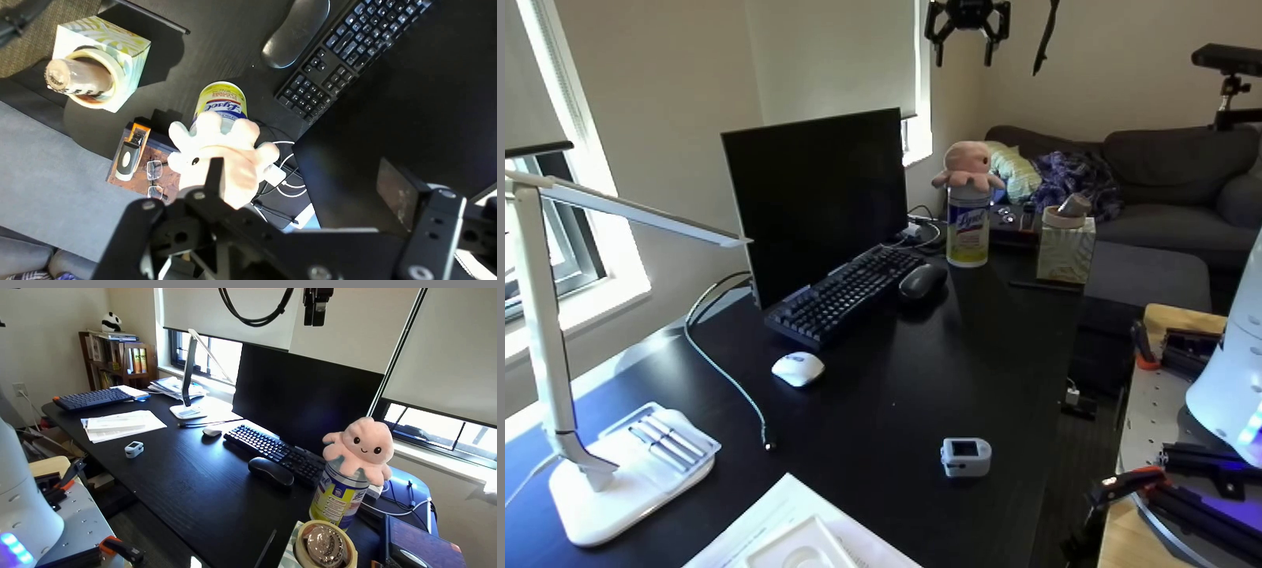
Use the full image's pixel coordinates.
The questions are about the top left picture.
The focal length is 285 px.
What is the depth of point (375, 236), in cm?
9.5
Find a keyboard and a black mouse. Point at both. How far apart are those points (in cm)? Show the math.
Keyboard: pixel (348, 51), depth: about 57.3 cm
Black mouse: pixel (295, 35), depth: about 54.0 cm
Difference in the image plane: about 11.4 cm
Depth difference = 57.3 - 54.0 = 3.3 cm
Total distance = sqrt(difference in the image plane^2 + depth difference^2) = sqrt(11.4^2 + 3.3^2) = 11.9 cm
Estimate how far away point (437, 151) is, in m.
0.333
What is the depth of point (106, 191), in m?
1.111
